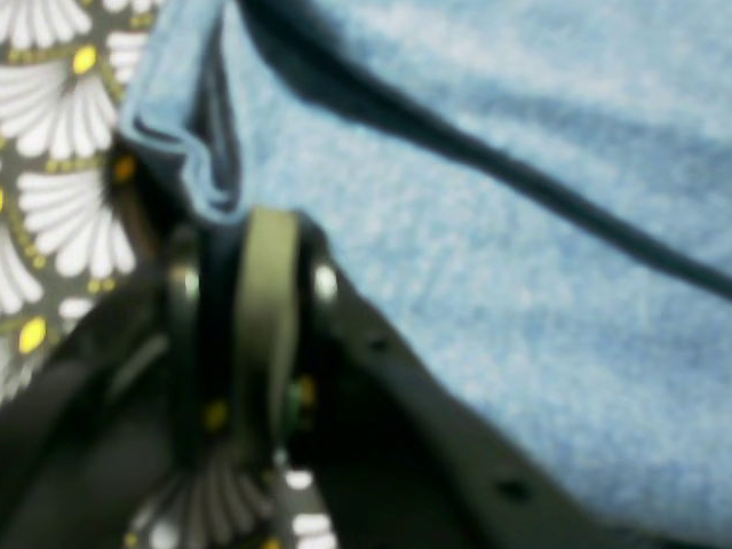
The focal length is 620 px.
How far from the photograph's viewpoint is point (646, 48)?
0.551 ft

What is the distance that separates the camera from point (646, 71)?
0.540 feet

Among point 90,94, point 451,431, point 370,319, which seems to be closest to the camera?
point 451,431

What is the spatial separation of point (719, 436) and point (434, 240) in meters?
0.067

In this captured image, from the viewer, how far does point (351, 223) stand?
12.8 centimetres

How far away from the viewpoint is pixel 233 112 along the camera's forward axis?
4.68 inches

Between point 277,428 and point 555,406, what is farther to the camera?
point 555,406

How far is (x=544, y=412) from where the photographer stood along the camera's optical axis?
12.6 cm

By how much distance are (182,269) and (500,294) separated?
68 millimetres

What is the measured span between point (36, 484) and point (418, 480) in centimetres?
4.0

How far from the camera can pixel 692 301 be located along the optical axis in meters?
0.150

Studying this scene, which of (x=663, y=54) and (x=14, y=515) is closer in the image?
(x=14, y=515)

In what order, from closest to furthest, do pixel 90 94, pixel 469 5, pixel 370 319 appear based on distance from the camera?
1. pixel 370 319
2. pixel 90 94
3. pixel 469 5

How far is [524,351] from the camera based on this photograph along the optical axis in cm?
13.1

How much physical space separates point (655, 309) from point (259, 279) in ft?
0.300

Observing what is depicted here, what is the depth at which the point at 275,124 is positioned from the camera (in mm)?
130

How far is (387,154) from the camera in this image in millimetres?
137

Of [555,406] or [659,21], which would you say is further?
[659,21]

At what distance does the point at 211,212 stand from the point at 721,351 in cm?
11.1

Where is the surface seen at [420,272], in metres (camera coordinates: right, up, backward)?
(0.010, 0.000, -0.129)

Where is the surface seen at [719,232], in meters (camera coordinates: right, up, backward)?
(0.075, 0.009, -0.154)

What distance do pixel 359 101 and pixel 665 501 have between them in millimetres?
99

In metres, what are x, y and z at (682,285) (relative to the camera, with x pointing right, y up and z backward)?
(0.066, -0.003, -0.151)
